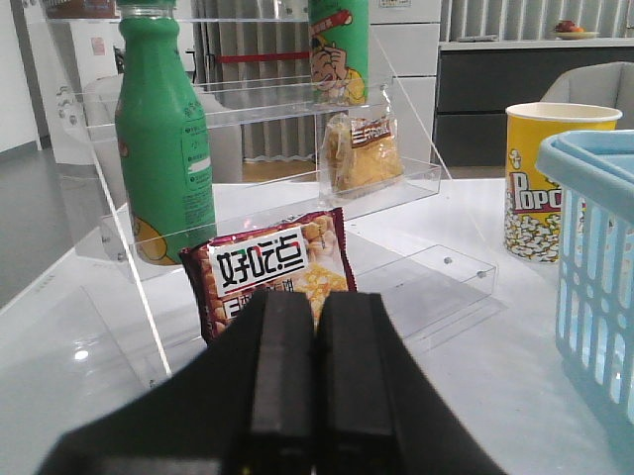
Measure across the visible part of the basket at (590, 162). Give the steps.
True span ≈ 20.5 cm
Edges: (585, 131), (585, 396)
Apparent span = 396 - 131 = 265 px
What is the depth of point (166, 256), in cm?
37.5
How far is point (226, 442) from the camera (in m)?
0.06
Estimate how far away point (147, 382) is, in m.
0.41
